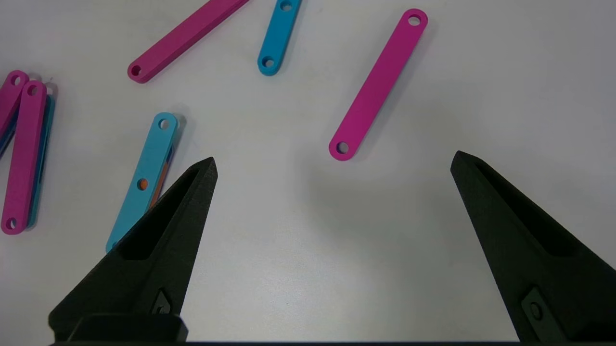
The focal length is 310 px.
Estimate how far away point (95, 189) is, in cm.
25.7
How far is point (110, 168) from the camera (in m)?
0.258
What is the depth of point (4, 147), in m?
0.271
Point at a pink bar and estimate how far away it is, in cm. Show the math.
Location: (371, 97)
Edges: (366, 78), (389, 91)
Size in pixels = √((389 - 366)² + (91 - 78)²) = 26 px
Actual size ≈ 2.0 cm
Depth = focal length · actual size / size in pixels = 310 · 2.0 / 26 = 23.8 cm
